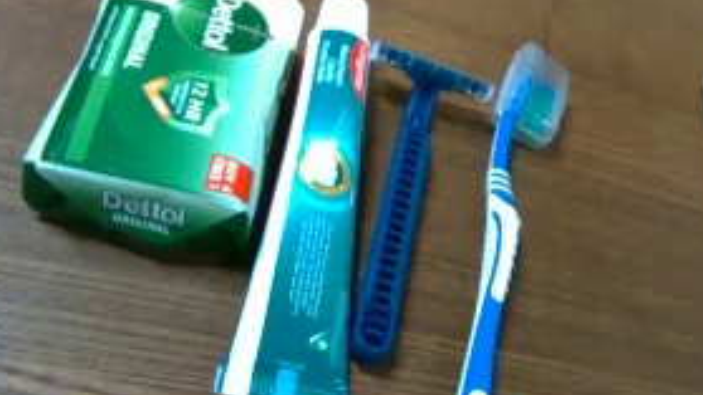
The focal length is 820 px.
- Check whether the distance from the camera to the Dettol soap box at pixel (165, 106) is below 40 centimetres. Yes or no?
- yes
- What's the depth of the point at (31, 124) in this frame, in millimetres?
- 249 millimetres
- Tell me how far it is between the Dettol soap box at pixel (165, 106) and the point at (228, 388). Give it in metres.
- 0.075 metres
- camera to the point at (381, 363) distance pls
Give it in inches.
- 9.0 inches
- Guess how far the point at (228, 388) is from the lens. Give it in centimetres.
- 20.8 centimetres
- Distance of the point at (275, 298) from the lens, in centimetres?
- 21.7 centimetres
